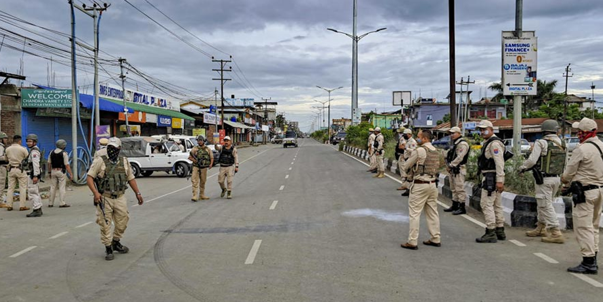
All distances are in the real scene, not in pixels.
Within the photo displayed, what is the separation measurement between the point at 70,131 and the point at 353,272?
25.2 m

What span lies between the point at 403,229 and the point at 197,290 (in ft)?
15.8

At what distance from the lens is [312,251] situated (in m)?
7.63

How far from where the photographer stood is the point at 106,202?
24.1 ft

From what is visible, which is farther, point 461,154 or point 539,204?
point 461,154

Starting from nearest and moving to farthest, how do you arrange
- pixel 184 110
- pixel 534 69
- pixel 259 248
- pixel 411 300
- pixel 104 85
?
pixel 411 300 → pixel 259 248 → pixel 534 69 → pixel 104 85 → pixel 184 110

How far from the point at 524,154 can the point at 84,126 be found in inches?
980

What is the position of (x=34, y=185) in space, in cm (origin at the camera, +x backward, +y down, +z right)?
(-1205, 85, -650)

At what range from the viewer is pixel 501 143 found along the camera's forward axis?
8398mm

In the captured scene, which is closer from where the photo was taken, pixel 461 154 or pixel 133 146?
pixel 461 154

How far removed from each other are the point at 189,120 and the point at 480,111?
4877 centimetres

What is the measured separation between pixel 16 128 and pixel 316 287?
22.6 m

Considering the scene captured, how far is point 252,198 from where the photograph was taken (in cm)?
1459

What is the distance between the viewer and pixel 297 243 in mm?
8195

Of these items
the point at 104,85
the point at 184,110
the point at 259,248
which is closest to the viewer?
the point at 259,248

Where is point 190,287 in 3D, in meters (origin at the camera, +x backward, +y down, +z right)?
(-5.85, 1.61, -1.32)

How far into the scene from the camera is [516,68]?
13.0 metres

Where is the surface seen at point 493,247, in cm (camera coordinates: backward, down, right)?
(-785, 154, 305)

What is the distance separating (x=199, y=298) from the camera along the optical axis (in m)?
5.42

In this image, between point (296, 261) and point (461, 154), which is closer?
point (296, 261)

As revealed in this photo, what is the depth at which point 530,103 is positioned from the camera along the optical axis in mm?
71750

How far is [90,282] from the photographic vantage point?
20.2 feet

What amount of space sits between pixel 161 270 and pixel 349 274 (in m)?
2.52
